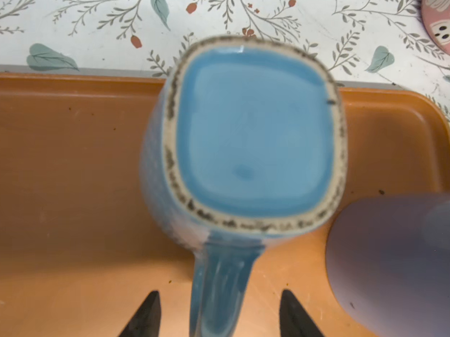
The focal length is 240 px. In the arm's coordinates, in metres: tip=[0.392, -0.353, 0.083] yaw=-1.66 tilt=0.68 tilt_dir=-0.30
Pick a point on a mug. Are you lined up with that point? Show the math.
Mug: pixel (244, 157)
Going straight down, the gripper lands at: (200, 272)
Gap right in the picture ≈ 0.000 m
Gap up in the picture ≈ 0.046 m
Picture right, in the arm's axes = (cos(yaw), sin(yaw)) = (cos(-1.66), sin(-1.66)) = (-0.089, -0.996)
Picture up, in the arm's axes = (-sin(yaw), cos(yaw)) = (0.996, -0.089)
Move = gap right × picture right + gap up × picture up = 0.000 × (-0.089, -0.996) + 0.046 × (0.996, -0.089) = (0.046, -0.004) m
Target = tip + move = (0.392, -0.353) + (0.046, -0.004) = (0.438, -0.357) m
Distance to move = √(0.046² + (-0.004)²) = 0.046 m
Lined up (within 0.02 m)? 0.046 ≥ 0.02, so no
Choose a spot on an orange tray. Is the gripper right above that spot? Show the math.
Orange tray: pixel (23, 254)
Going straight down, the gripper lands at: (200, 272)
Gap right in the picture ≈ -0.103 m
Gap up in the picture ≈ 0.013 m
Picture right, in the arm's axes = (cos(yaw), sin(yaw)) = (cos(-1.66), sin(-1.66)) = (-0.089, -0.996)
Picture up, in the arm's axes = (-sin(yaw), cos(yaw)) = (0.996, -0.089)
Move = gap right × picture right + gap up × picture up = -0.103 × (-0.089, -0.996) + 0.013 × (0.996, -0.089) = (0.022, 0.101) m
Target = tip + move = (0.392, -0.353) + (0.022, 0.101) = (0.414, -0.252) m
Distance to move = √(0.022² + 0.101²) = 0.103 m
Lined up (within 0.02 m)? 0.103 ≥ 0.02, so no
